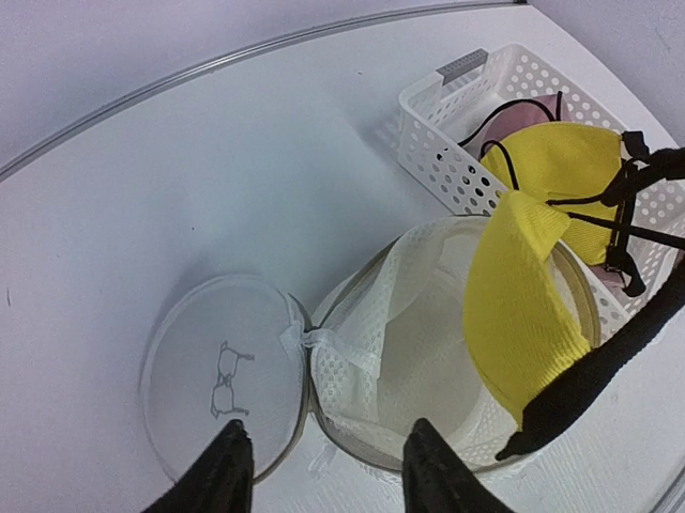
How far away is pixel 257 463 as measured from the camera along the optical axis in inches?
9.44

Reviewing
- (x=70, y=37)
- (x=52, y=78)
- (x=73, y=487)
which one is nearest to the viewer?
(x=73, y=487)

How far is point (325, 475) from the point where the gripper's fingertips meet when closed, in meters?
0.184

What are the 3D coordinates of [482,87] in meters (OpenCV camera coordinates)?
(0.167, -0.185, 0.361)

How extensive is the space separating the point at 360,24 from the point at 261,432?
0.536 m

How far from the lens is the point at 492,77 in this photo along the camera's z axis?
36.3 centimetres

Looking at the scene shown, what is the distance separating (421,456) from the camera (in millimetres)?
79

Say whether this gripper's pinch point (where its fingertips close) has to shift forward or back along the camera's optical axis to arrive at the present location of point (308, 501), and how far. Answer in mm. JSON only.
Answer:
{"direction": "forward", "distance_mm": 135}

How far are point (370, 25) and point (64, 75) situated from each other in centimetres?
43.4

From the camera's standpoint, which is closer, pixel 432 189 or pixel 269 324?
pixel 269 324

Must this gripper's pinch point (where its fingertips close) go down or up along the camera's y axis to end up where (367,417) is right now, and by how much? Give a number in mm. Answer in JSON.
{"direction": "down", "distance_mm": 33}

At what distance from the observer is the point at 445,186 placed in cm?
31.0

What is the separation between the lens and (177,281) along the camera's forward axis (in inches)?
11.75

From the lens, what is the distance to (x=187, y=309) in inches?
11.36

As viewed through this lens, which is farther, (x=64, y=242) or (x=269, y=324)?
(x=64, y=242)

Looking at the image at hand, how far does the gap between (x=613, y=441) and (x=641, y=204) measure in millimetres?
262

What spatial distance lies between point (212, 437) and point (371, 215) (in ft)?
0.762

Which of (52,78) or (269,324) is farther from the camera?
(52,78)

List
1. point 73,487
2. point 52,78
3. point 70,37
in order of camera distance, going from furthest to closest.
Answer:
1. point 52,78
2. point 70,37
3. point 73,487

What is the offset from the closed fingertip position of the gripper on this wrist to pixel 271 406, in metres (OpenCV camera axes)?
(-0.046, 0.066, 0.165)

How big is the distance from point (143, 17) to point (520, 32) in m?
0.575

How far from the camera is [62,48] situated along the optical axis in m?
0.318

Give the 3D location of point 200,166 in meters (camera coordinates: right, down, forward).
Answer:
(-0.136, -0.086, 0.350)

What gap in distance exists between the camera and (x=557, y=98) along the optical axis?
29.6cm

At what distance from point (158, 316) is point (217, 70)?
32.1 cm

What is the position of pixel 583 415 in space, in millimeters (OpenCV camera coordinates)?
(223, 147, 251)

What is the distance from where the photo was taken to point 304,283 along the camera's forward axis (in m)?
0.300
